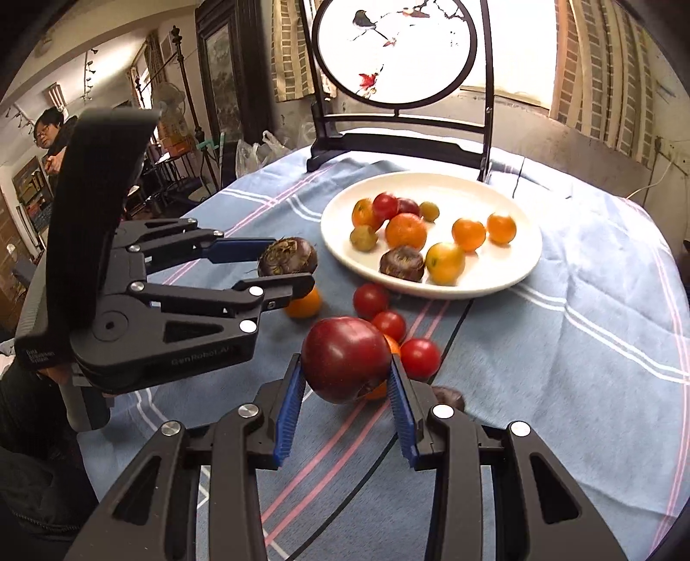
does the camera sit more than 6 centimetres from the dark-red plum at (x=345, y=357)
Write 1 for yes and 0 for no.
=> 1
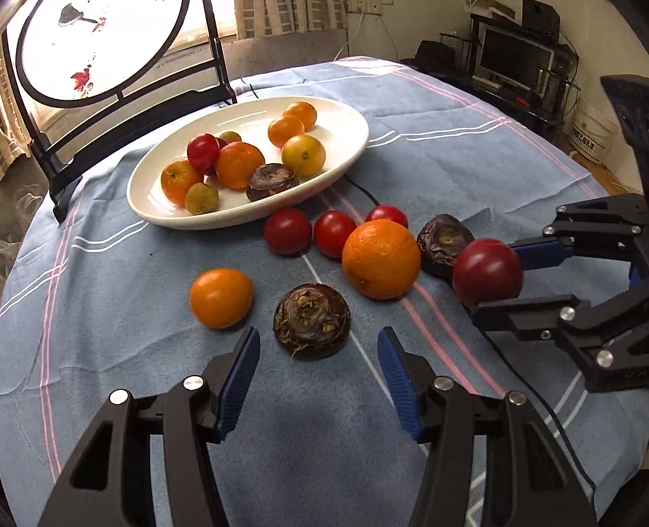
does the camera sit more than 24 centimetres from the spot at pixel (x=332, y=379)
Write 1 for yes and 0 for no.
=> 0
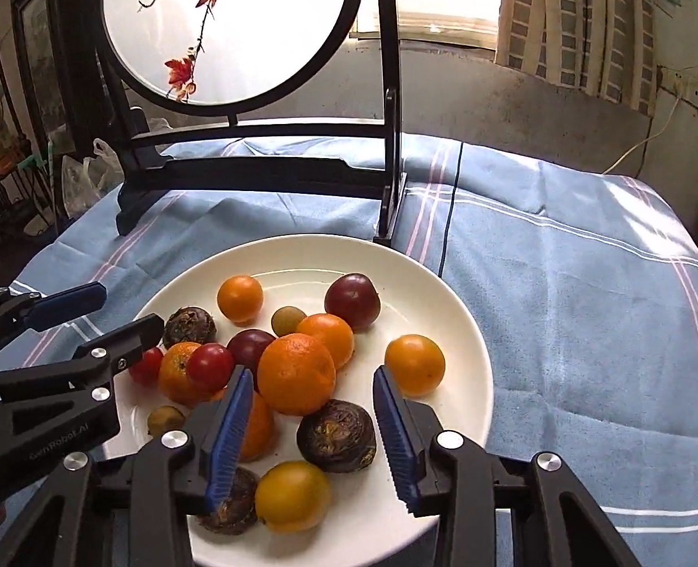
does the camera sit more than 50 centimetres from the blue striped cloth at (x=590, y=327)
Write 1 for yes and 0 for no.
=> 0
